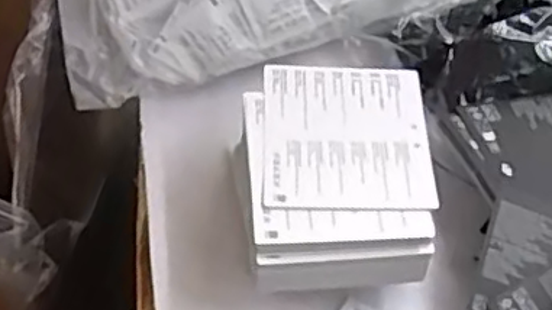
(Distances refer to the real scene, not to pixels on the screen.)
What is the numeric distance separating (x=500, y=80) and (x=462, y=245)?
118mm

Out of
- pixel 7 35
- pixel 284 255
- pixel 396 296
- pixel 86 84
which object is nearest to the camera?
pixel 284 255

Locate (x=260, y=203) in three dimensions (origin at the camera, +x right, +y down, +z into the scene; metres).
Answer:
(-0.008, 0.025, 0.422)

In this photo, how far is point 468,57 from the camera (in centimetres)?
54.4

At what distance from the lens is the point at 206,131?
52.3cm

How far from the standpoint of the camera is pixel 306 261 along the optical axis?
40.9 centimetres

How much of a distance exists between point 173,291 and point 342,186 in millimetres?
113

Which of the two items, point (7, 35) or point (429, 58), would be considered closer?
point (429, 58)

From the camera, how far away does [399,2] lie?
0.576 m

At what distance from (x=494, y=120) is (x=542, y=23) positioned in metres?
0.080

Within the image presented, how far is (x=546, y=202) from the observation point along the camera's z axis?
46.4 cm

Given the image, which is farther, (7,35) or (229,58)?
(7,35)

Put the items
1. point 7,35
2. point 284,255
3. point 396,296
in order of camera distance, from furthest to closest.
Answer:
point 7,35 > point 396,296 > point 284,255

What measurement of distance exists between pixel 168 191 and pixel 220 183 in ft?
0.105

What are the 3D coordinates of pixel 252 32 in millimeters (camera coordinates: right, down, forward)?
(-15, -80, 540)

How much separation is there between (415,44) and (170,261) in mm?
223

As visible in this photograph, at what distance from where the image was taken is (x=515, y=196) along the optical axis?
1.530ft

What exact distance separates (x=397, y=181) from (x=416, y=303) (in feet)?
0.233

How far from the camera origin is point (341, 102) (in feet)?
1.553

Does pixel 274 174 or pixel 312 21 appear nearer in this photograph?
pixel 274 174

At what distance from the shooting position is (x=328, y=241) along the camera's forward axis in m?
0.411

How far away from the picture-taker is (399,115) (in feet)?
1.524

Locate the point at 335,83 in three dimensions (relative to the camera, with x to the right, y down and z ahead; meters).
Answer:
(0.035, -0.042, 0.477)
